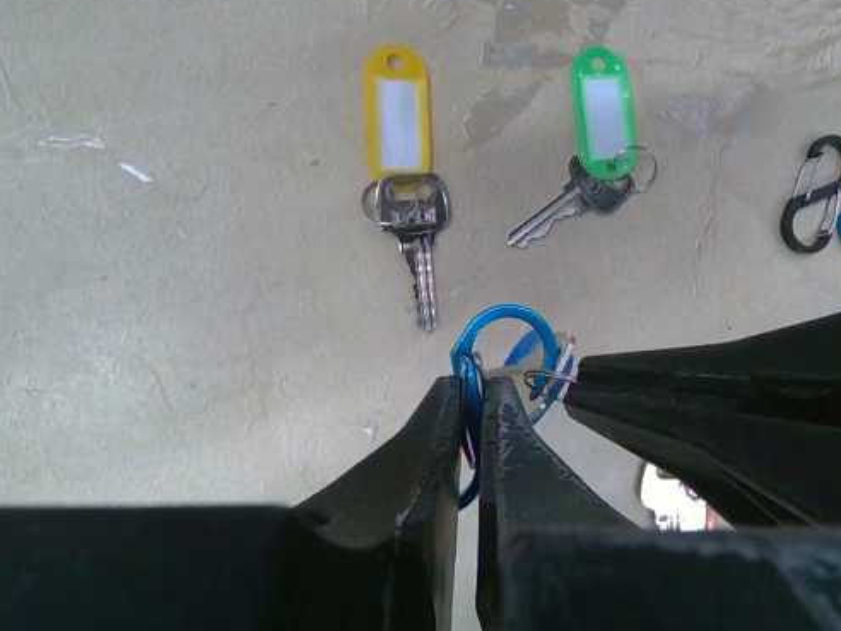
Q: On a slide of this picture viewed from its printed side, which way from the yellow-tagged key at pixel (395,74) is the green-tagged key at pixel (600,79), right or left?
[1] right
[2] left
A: 1
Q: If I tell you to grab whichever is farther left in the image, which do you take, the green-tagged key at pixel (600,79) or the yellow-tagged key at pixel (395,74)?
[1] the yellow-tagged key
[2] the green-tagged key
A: 1
